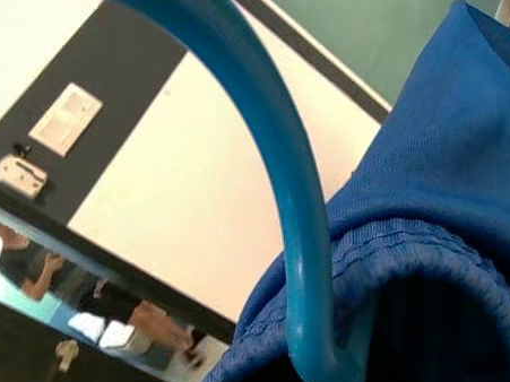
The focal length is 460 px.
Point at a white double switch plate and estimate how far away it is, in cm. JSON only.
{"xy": [59, 128], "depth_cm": 97.2}
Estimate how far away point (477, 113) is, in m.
0.122
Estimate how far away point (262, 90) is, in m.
0.061
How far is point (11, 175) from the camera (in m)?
0.921
